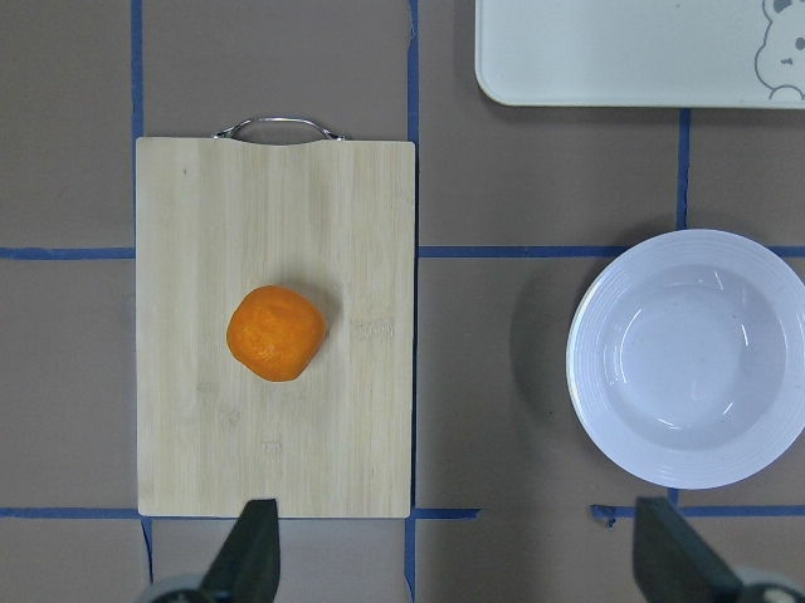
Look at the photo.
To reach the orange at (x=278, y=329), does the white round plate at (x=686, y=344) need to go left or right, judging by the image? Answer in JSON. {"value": "left"}
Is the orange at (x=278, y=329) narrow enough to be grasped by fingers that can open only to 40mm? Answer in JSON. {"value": false}
